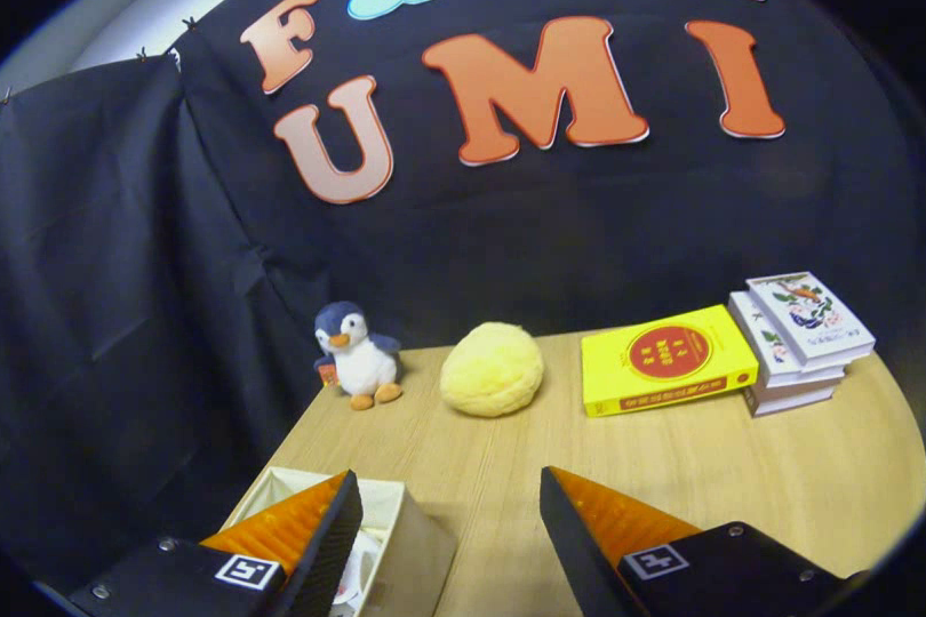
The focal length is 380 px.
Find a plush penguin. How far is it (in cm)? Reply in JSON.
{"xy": [357, 351], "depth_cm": 67.3}
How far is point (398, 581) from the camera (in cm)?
25.2
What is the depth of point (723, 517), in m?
0.276
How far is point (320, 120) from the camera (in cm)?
70.7
